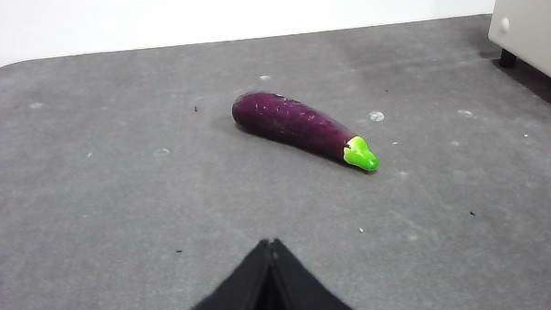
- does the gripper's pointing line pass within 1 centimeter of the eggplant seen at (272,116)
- No.
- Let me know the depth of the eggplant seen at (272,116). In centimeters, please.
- Around 40.7 centimeters.
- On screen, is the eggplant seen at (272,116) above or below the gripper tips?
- Above.
